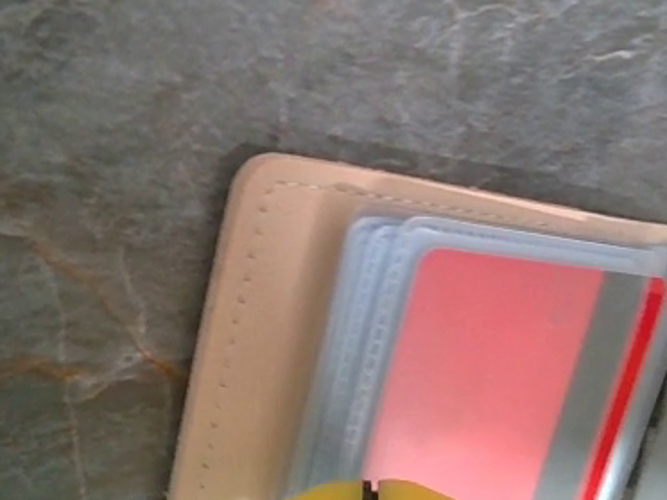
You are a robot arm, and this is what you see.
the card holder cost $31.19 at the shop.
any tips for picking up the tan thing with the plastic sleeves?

grip the tan cover gently, avoid bending the sleeves

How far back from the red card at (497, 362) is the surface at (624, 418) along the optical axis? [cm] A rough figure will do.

Roughly 2 cm

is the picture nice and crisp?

no, it's a bit soft and blurry.

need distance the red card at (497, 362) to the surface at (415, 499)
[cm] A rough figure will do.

Roughly 4 cm

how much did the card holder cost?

it cost $31.19.

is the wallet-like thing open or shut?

it's open, with its clear plastic sleeves showing.

